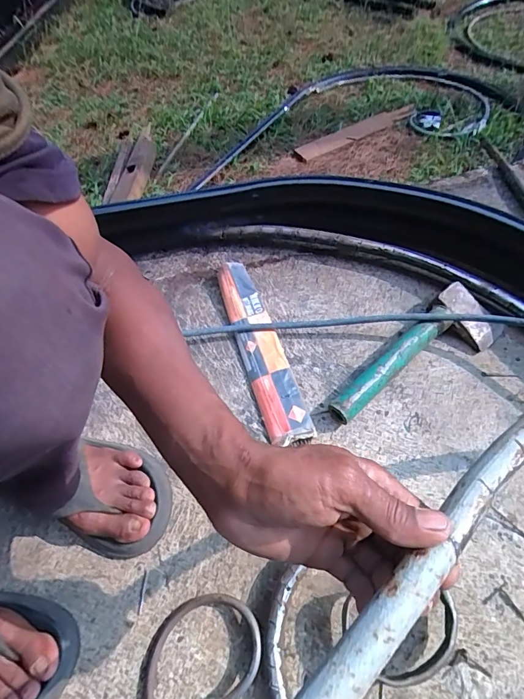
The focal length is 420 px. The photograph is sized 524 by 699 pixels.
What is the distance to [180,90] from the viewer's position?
7.136 feet

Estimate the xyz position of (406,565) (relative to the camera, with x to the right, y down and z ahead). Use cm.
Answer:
(7.2, 10.8, 21.0)

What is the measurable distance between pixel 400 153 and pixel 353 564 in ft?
5.497

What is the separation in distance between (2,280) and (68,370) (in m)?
0.042

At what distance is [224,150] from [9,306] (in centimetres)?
174.8

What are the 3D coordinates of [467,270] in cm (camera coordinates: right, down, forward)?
(30.1, -11.5, 61.4)

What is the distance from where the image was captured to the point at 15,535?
496 millimetres

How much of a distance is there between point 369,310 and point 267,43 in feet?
8.108

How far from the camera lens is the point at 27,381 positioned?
5.81 inches

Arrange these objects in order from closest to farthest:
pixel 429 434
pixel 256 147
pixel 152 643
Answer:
pixel 152 643 → pixel 429 434 → pixel 256 147

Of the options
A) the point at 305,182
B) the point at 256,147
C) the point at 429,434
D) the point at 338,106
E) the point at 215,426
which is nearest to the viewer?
the point at 215,426

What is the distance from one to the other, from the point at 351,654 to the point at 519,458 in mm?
151

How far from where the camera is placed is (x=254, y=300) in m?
0.629

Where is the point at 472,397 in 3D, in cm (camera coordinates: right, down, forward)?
(26.9, 6.1, 53.6)

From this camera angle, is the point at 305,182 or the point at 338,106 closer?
the point at 305,182

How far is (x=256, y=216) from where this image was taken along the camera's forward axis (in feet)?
2.245

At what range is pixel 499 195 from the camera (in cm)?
73.9

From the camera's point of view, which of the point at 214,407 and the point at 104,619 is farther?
the point at 104,619

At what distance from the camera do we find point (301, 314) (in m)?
0.629

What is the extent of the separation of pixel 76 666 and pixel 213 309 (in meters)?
0.458

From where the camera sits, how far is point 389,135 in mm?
1722

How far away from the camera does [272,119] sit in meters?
1.829

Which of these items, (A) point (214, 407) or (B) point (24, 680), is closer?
(A) point (214, 407)
